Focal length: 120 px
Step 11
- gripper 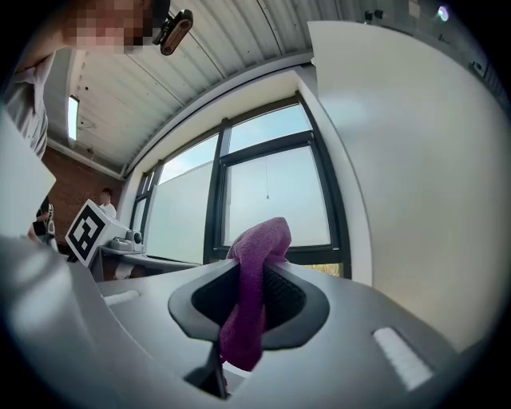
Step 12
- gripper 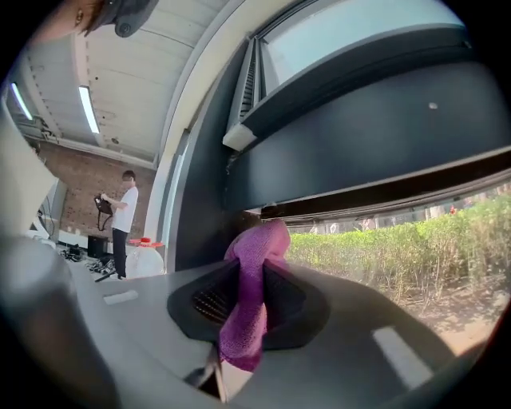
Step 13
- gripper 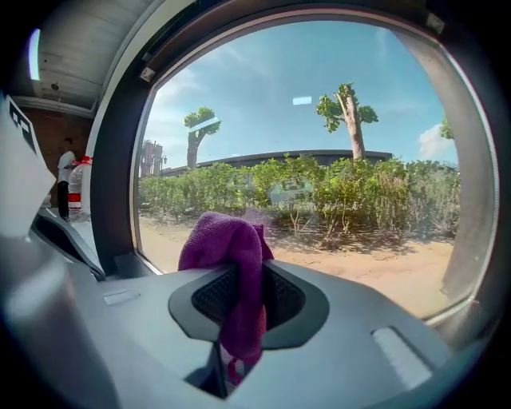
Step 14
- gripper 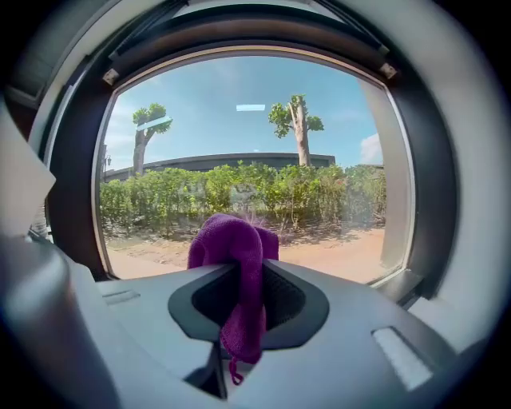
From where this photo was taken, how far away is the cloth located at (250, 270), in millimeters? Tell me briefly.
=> Maybe 91 mm.
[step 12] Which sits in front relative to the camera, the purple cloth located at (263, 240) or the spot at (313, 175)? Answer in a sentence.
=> The spot at (313, 175) is closest.
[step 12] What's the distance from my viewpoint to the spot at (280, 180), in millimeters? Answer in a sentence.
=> Its depth is about 85 mm.
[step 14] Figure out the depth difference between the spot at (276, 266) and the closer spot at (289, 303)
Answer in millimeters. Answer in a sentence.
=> The spot at (276, 266) is farther by 24 mm.
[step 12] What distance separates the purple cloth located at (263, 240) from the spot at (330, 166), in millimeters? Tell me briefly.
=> ~77 mm
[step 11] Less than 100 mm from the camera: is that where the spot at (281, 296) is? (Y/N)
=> Y
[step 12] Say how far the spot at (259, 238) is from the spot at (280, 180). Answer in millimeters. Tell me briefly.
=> Roughly 53 mm.
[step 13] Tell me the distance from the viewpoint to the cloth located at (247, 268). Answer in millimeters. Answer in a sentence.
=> The depth is 91 mm.
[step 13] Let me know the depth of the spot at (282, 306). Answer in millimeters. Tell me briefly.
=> Close to 70 mm.
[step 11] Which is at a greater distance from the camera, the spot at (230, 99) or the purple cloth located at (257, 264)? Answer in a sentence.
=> I'd go with the spot at (230, 99).
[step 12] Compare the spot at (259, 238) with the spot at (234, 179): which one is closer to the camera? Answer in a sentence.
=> That's the spot at (259, 238).
